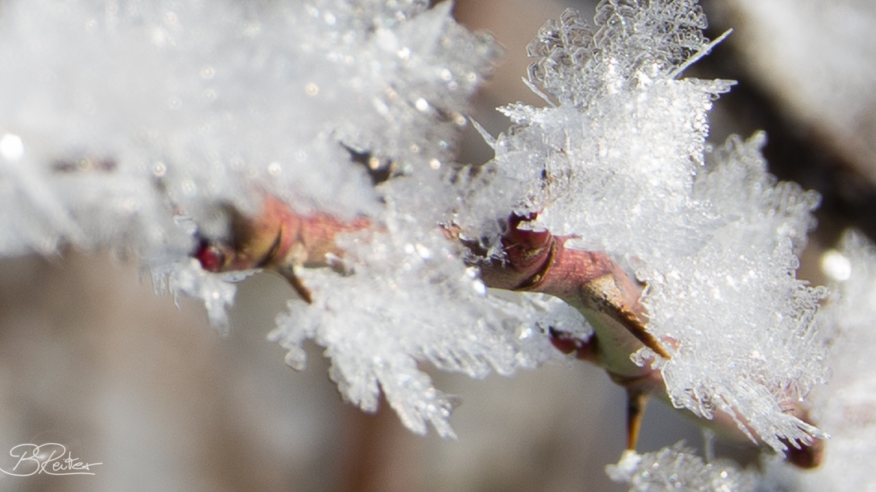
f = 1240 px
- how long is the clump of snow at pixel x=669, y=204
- around 3.0 centimetres
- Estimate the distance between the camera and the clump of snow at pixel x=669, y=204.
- around 7.5 centimetres
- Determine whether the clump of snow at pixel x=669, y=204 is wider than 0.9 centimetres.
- yes
